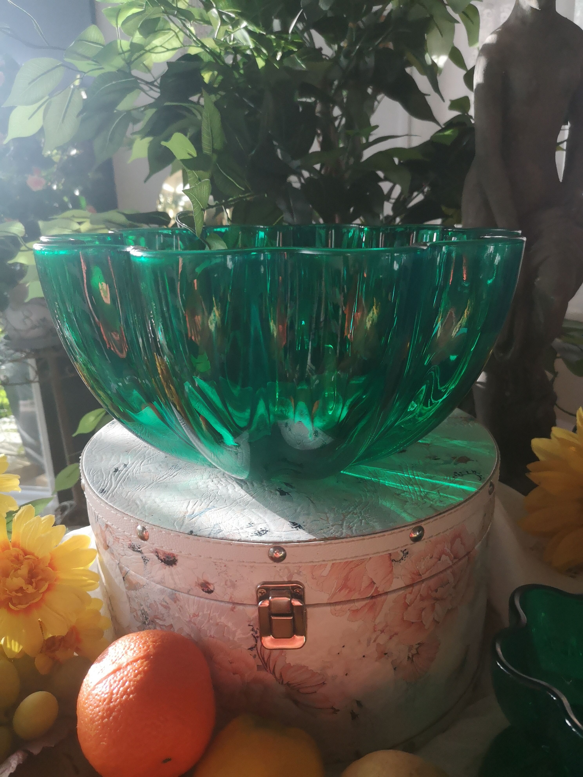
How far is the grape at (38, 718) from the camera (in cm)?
35.2
